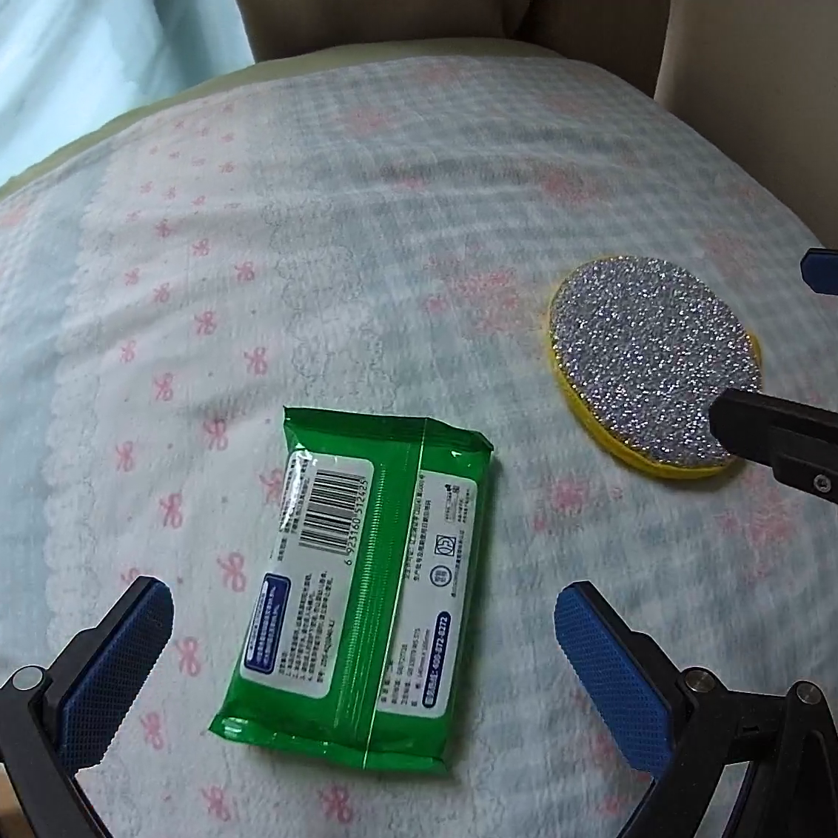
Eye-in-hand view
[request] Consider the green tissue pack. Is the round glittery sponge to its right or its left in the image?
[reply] right
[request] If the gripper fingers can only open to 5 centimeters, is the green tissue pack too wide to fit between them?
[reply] Yep
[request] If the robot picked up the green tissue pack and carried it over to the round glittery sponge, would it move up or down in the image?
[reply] up
